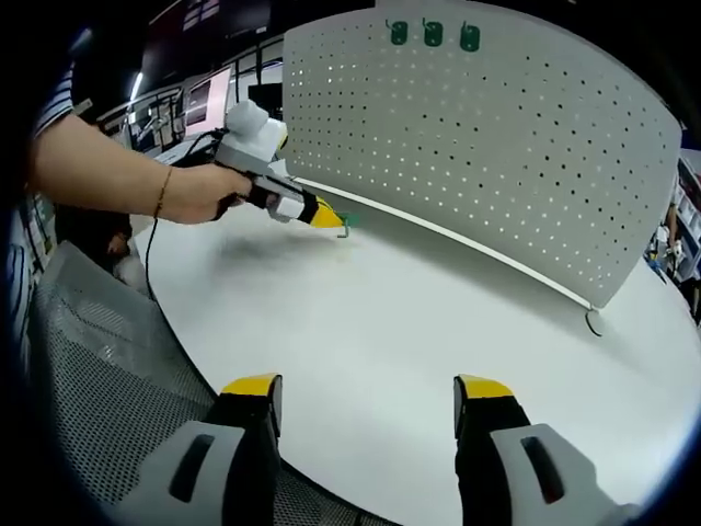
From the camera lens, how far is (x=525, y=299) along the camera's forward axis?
0.263 m

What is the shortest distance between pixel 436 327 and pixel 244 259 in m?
0.262

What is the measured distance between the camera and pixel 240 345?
0.199m

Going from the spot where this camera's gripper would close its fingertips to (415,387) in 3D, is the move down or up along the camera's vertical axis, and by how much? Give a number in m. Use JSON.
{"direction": "down", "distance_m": 0.049}

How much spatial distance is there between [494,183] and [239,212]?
439 mm

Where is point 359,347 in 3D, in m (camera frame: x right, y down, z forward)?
(-0.004, 0.074, 0.210)

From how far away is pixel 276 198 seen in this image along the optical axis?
0.237 meters

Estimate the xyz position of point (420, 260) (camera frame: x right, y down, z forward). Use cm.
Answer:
(7.7, -1.2, 31.1)

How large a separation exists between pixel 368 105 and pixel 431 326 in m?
0.333

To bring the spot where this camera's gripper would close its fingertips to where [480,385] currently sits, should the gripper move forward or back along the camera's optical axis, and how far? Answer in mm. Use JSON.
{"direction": "back", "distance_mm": 40}

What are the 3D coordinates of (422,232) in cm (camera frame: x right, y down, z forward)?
(9.4, -5.8, 36.0)

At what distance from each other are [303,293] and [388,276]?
4.07 inches

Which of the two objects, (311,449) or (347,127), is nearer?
(311,449)

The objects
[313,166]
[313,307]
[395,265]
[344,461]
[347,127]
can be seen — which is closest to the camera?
[344,461]

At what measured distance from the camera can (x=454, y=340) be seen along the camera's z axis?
0.719 ft

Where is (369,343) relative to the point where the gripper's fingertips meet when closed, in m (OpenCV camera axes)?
(-0.006, 0.016, 0.087)

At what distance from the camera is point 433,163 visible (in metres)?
0.306

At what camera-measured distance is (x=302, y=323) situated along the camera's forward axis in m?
0.226

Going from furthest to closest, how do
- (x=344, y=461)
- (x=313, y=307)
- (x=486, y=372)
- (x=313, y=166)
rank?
(x=313, y=166) > (x=313, y=307) > (x=486, y=372) > (x=344, y=461)

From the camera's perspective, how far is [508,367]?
0.191 metres

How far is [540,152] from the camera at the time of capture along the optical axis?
0.203m

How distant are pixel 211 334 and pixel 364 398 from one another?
0.170 m

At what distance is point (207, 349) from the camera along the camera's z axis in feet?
0.622

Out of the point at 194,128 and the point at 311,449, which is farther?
the point at 194,128

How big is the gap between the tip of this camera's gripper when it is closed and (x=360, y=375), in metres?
0.074

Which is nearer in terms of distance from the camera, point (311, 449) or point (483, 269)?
point (311, 449)

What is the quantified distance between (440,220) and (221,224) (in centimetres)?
38.3
